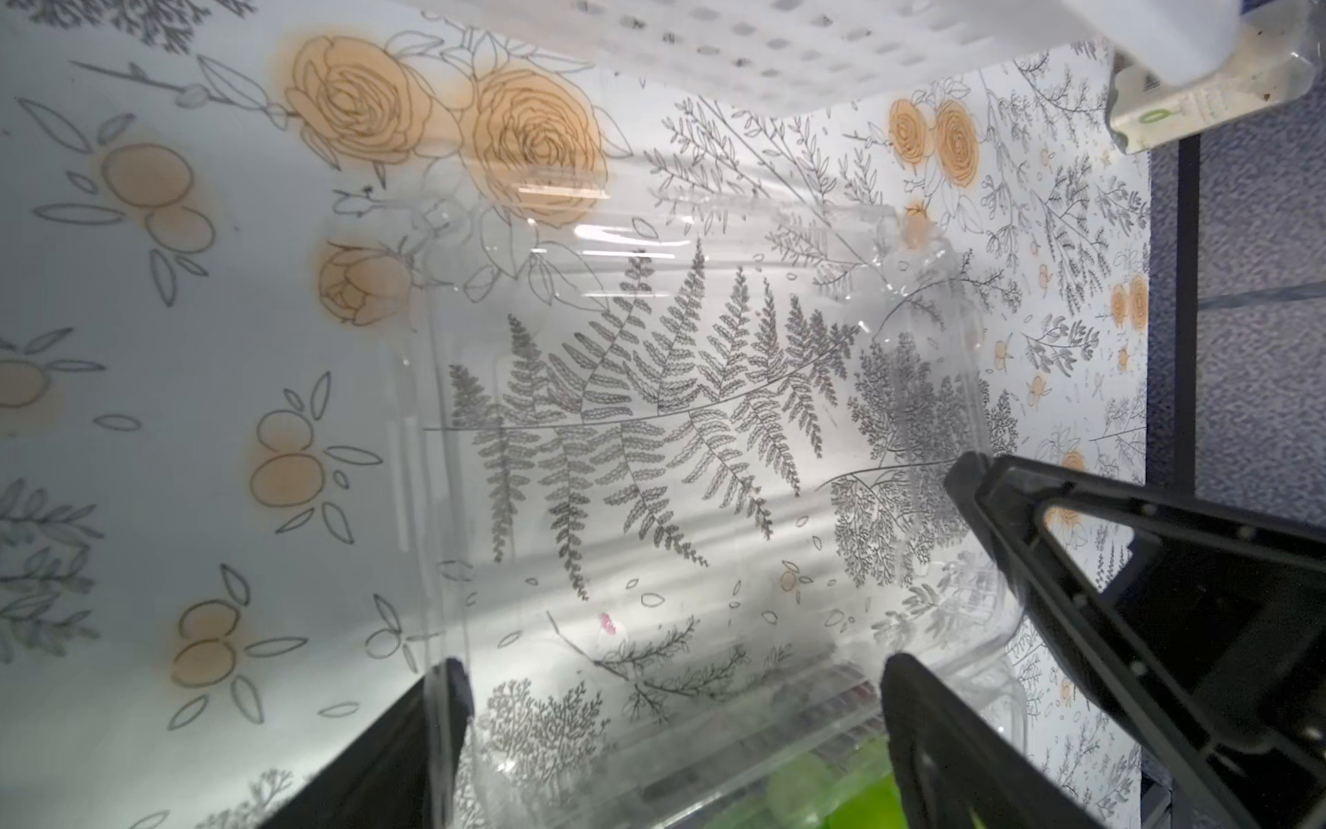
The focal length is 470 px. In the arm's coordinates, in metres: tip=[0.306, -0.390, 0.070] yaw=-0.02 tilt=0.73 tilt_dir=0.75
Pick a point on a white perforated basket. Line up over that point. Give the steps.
White perforated basket: at (775, 56)
Spot straight below the gripper: (580, 598)
Offset right in the image ≈ 0.043 m
Offset up in the image ≈ 0.144 m
Image right, in the arm's axes = (cos(yaw), sin(yaw)) = (cos(-0.02), sin(-0.02)) = (1.000, -0.020)
Image up, in the arm's axes = (-sin(yaw), cos(yaw)) = (0.020, 1.000)
Move = offset right × image right + offset up × image up = 0.043 × (1.000, -0.020) + 0.144 × (0.020, 1.000) = (0.046, 0.143) m
New position = tip + move = (0.306, -0.390) + (0.046, 0.143) = (0.352, -0.247) m
Length of the move = √(0.046² + 0.143²) = 0.150 m
Already lined up (within 0.02 m)? 0.150 ≥ 0.02, so no
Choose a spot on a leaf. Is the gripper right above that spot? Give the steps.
Leaf: at (237, 88)
Spot straight below the gripper: (580, 598)
Offset right in the image ≈ -0.076 m
Offset up in the image ≈ 0.113 m
Image right, in the arm's axes = (cos(yaw), sin(yaw)) = (cos(-0.02), sin(-0.02)) = (1.000, -0.020)
Image up, in the arm's axes = (-sin(yaw), cos(yaw)) = (0.020, 1.000)
Move = offset right × image right + offset up × image up = -0.076 × (1.000, -0.020) + 0.113 × (0.020, 1.000) = (-0.074, 0.115) m
New position = tip + move = (0.306, -0.390) + (-0.074, 0.115) = (0.232, -0.275) m
Length of the move = √((-0.074)² + 0.115²) = 0.137 m
Lined up (within 0.02 m)? 0.137 ≥ 0.02, so no
